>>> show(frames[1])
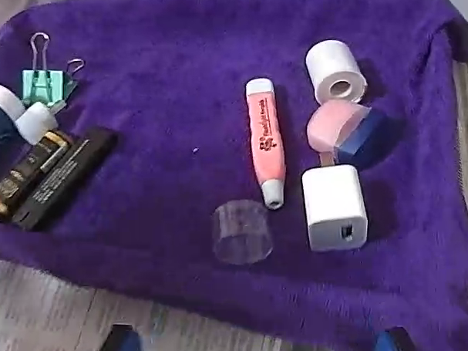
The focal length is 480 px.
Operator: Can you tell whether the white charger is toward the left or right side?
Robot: Right
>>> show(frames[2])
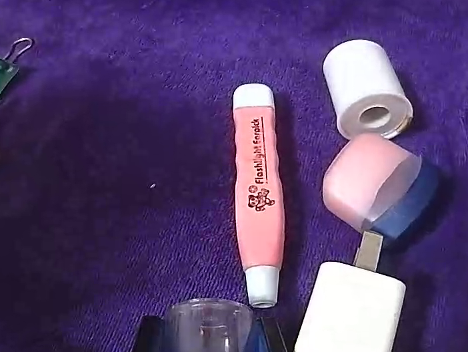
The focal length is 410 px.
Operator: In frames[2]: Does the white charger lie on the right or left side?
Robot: Right
